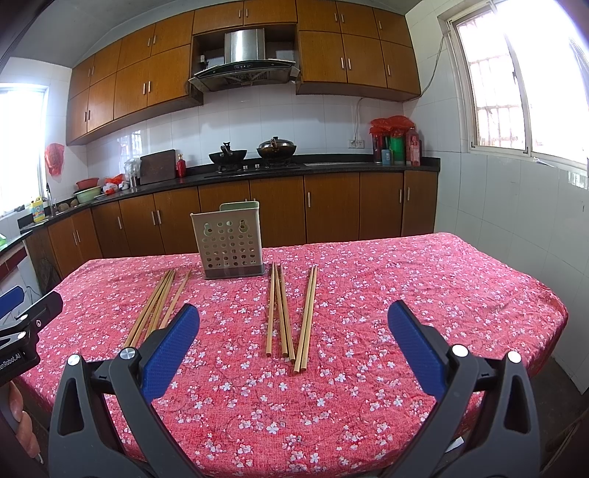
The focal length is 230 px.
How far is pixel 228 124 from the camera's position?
1.88 m

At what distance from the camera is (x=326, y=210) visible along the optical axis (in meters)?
1.65

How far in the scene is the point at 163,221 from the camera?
5.096 ft

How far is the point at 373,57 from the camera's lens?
1422mm

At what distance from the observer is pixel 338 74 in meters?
1.48

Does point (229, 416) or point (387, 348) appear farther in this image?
point (387, 348)

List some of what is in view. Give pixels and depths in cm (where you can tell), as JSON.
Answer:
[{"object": "tiled wall", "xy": [515, 239]}, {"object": "red floral cloth", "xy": [405, 294]}, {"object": "pale green perforated utensil holder", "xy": [231, 241], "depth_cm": 43.2}]

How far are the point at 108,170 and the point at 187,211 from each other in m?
1.47

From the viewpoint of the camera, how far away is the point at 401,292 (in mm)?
368

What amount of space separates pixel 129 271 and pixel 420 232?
2.03 metres

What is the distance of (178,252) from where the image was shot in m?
1.65

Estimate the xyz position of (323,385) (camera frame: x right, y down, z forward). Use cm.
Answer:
(3.3, 16.4, 21.6)

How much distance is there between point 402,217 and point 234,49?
6.588 ft

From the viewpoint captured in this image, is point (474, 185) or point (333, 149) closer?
point (474, 185)

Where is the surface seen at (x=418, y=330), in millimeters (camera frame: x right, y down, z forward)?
(52, 38, 79)

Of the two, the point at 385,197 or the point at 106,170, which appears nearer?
the point at 385,197

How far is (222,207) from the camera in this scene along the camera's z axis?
46.4cm

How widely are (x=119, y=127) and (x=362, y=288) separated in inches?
103.35
